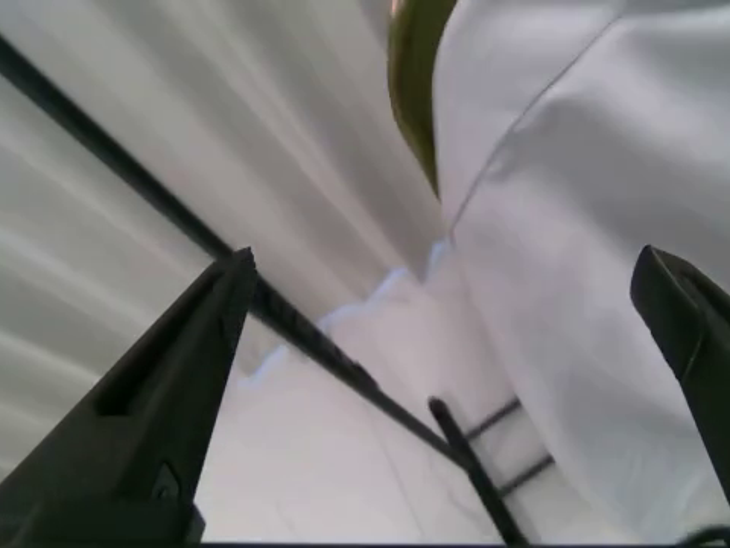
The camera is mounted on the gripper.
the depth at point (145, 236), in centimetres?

113.4 cm

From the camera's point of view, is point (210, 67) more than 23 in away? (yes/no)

Yes

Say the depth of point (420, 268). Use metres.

1.440 m

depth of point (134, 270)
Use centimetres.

118.1 cm

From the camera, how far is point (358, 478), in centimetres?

119.6 cm

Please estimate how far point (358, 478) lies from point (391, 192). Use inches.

28.3 in

